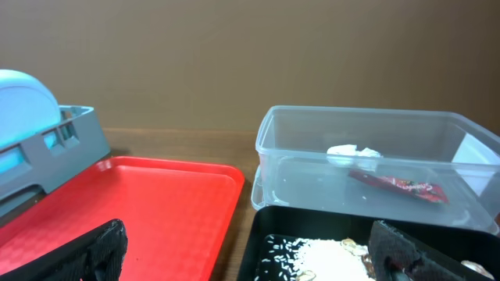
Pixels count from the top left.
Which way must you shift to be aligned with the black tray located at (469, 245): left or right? Right.
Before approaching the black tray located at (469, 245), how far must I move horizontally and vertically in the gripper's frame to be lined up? Right by 244mm, then down by 149mm.
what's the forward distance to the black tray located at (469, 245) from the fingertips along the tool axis 133mm.
